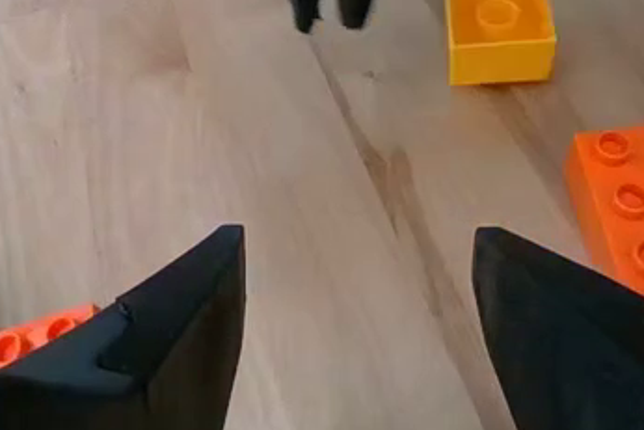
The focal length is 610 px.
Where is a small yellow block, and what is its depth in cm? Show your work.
Position in the image: (501, 40)
Endpoints: (448, 31), (554, 24)
Apparent size = √((554 - 448)² + (31 - 24)²) = 106 px
Physical size ≈ 3.2 cm
Depth = focal length · physical size / apparent size = 610 · 3.2 / 106 = 18.4 cm
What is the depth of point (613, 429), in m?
0.066
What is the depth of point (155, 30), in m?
0.251
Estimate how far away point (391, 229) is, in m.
0.184
